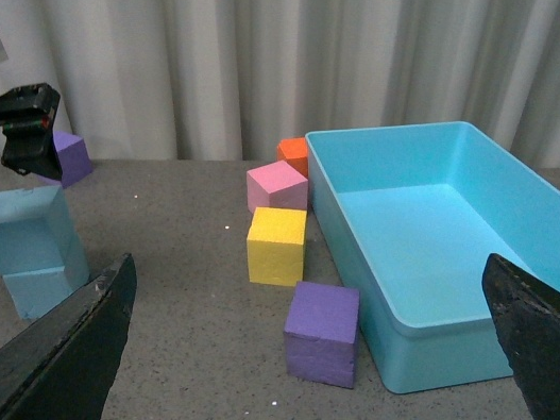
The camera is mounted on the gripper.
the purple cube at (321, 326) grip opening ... 6 cm.
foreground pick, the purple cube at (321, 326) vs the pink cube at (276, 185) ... The purple cube.
